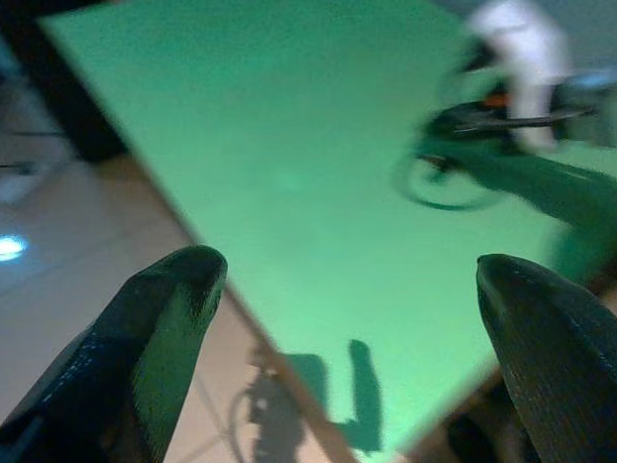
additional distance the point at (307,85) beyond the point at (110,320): 15 inches
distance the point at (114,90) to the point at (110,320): 16 inches
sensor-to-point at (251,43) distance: 19 inches
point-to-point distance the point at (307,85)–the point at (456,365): 12 inches
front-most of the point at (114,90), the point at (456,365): The point at (456,365)
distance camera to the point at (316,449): 29 inches
